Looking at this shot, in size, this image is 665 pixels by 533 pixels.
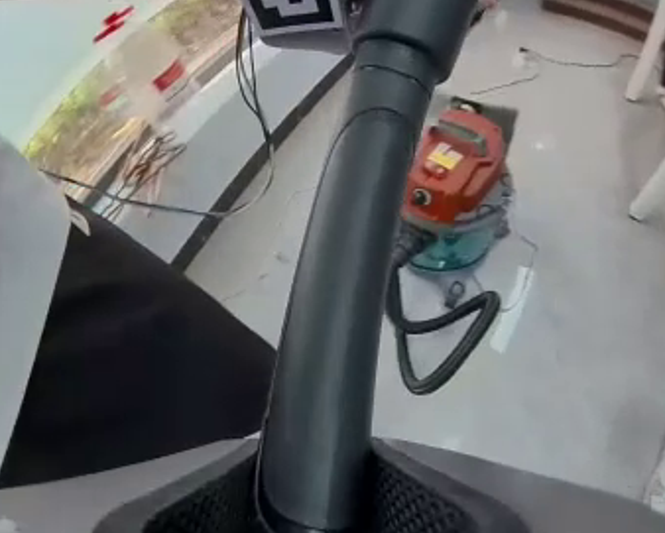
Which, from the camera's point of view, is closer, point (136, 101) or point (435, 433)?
point (435, 433)

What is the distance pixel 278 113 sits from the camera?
4.404ft

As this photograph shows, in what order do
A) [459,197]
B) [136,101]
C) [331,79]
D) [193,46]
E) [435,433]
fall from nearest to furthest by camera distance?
[459,197], [435,433], [136,101], [193,46], [331,79]

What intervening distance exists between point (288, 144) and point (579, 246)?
4.271 feet

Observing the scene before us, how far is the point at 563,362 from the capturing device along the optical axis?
0.73 meters

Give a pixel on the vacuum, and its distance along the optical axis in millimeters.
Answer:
(455,183), 597 millimeters

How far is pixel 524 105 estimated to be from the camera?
1.20m

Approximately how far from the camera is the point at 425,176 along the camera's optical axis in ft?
2.03

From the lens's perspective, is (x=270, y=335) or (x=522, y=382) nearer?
(x=522, y=382)

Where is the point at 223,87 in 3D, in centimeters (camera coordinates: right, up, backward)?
(-46.3, 79.2, -115.7)

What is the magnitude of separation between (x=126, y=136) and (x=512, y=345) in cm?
164.5

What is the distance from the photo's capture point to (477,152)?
1.965 feet

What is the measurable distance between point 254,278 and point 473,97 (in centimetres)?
131.7

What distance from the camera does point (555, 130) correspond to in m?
1.10

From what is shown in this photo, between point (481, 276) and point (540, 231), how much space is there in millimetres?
286

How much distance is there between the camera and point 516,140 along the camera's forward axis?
44.04 inches

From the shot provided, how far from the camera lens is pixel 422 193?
24.80 inches

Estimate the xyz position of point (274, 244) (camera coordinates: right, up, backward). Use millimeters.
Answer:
(-226, 86, -1151)
